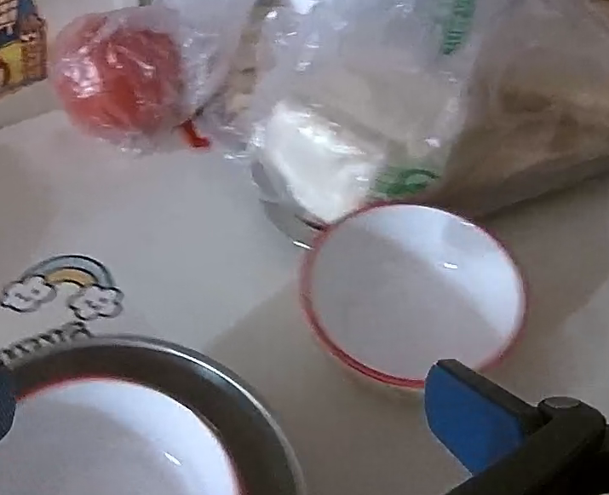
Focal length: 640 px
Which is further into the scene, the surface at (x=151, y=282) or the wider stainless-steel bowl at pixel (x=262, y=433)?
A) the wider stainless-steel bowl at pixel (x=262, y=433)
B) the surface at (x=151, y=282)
B
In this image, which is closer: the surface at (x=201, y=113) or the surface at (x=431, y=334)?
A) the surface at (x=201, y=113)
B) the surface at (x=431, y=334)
B
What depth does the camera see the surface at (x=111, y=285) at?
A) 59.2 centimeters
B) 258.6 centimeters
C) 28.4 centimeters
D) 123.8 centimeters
C
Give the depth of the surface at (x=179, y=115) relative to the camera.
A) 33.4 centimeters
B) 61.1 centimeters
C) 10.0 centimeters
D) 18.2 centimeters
A
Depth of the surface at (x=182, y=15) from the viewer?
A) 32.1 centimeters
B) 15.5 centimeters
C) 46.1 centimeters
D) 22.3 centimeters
A
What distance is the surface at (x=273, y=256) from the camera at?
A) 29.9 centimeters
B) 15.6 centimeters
A
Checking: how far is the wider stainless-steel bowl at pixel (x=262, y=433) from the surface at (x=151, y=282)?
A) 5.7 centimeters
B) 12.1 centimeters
B
